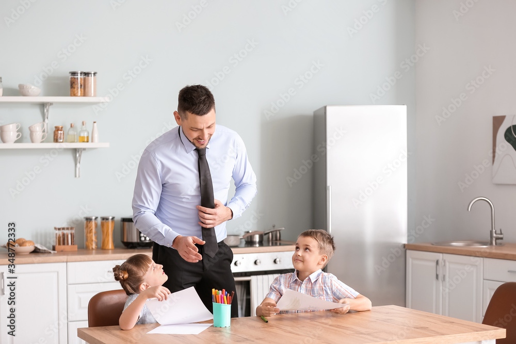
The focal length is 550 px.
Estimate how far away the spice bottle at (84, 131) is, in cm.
365.4
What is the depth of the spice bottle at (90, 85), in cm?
364.3
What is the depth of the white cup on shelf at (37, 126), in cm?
352.3
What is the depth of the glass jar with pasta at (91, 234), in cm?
366.0
